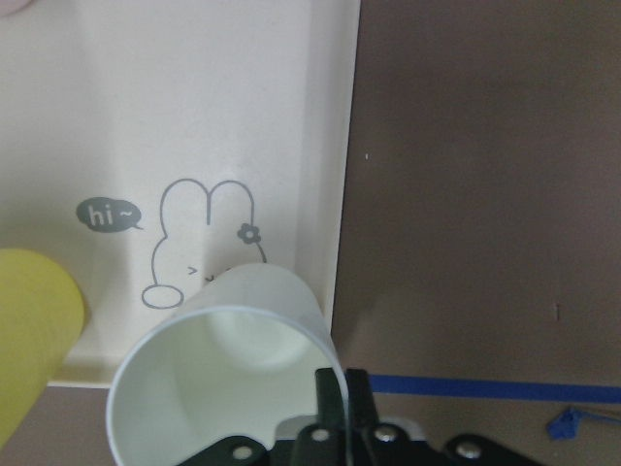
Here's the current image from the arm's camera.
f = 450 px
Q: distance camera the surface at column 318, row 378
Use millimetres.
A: 151 millimetres from the camera.
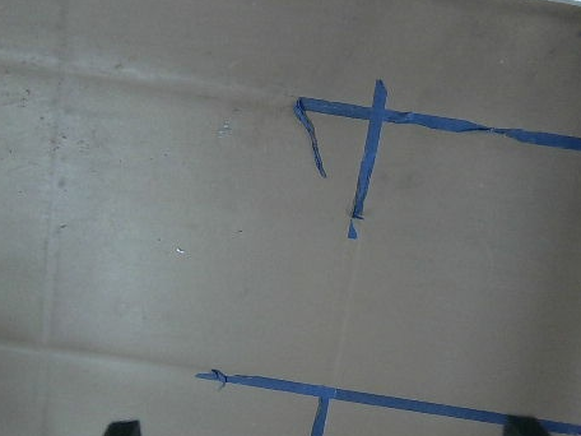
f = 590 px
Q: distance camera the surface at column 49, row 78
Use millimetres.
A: 462 millimetres from the camera.
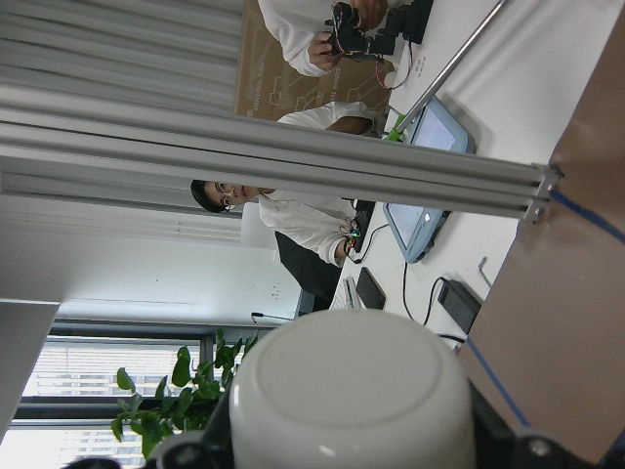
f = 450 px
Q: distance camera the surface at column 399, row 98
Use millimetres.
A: 1119 millimetres from the camera.
